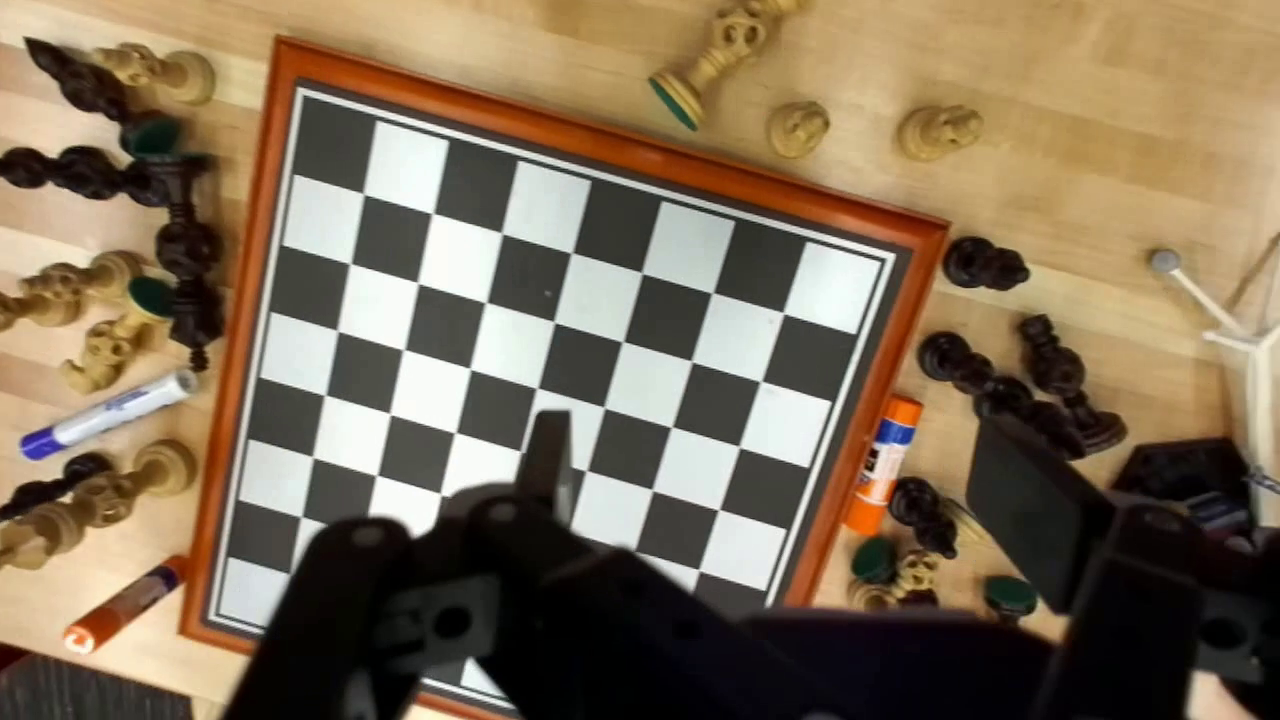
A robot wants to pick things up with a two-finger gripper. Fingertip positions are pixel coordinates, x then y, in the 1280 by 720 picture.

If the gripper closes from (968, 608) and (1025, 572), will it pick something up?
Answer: Yes

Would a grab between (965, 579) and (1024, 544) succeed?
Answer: No

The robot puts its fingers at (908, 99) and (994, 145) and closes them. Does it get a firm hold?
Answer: Yes

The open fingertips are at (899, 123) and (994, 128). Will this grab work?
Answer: Yes

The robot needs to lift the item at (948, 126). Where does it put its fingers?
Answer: [[940, 73], [949, 185]]

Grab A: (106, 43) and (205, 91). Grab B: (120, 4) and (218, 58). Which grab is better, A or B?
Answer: A

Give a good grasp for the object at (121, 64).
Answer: [[158, 111], [165, 30]]

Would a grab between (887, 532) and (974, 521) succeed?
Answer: Yes

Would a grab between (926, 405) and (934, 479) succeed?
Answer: No

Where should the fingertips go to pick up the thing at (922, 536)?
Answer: [[920, 480], [940, 565]]

